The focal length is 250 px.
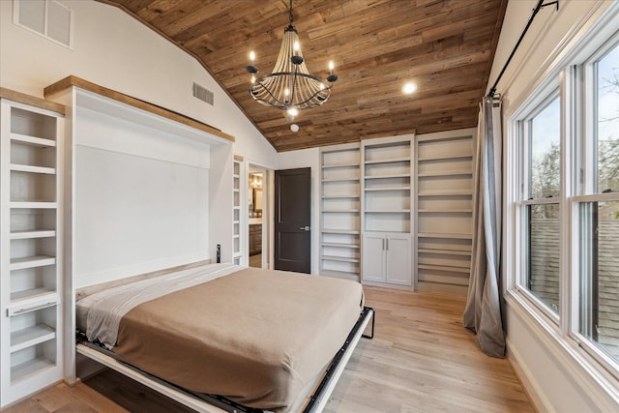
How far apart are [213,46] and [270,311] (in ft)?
10.8

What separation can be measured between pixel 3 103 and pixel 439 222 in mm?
4930

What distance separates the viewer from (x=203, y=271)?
9.55 ft

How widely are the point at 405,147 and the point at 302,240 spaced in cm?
254

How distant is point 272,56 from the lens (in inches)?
127

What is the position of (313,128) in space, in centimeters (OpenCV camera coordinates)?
(8, -139, 446)

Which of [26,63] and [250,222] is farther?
[250,222]

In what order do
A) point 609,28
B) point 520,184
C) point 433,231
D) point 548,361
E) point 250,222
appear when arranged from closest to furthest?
point 609,28
point 548,361
point 520,184
point 433,231
point 250,222

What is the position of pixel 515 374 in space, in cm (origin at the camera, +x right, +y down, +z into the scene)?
(168, 137, 204)

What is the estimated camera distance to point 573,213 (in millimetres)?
1439

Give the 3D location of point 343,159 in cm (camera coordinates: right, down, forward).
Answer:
(66, -92, 486)

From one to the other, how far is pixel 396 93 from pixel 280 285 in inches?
118

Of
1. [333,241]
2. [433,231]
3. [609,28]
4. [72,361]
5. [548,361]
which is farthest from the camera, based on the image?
[333,241]

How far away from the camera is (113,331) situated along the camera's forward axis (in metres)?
1.78

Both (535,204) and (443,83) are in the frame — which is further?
(443,83)

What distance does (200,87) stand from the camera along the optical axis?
3488 mm

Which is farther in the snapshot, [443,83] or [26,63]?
[443,83]

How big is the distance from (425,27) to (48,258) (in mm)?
3989

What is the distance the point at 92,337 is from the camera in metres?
1.89

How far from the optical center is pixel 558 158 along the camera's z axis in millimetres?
1693

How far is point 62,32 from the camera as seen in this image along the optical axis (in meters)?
2.16

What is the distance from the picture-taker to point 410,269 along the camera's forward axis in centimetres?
411

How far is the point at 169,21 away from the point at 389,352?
13.8 ft
